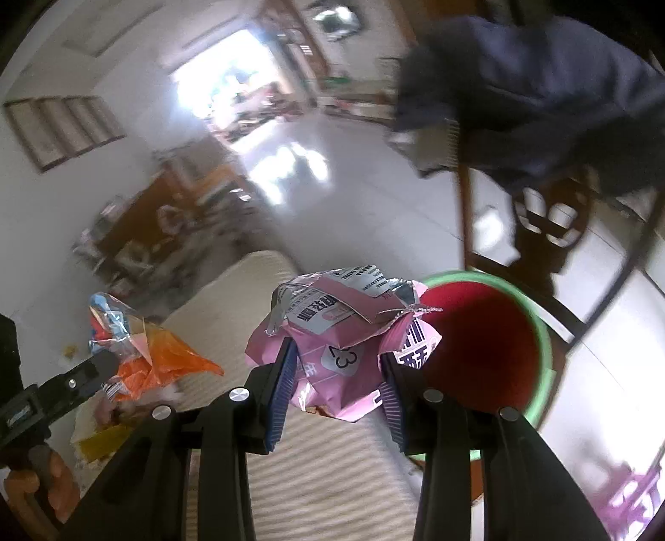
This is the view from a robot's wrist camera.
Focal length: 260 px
**In this picture, how far from the camera is the crumpled pink wrapper at pixel column 342, row 331?**
Around 116 mm

**what depth is the wooden chair at pixel column 464, row 216 at**
Around 480 mm

**Please compare the surface at column 204, row 78 and the surface at column 437, row 415 and say which is nearer to the camera.**
The surface at column 437, row 415

**Range to the surface at column 401, row 419?**
Around 70 mm

**Which has more distance from the camera: the surface at column 523, row 185 or the surface at column 316, row 136?**
The surface at column 316, row 136

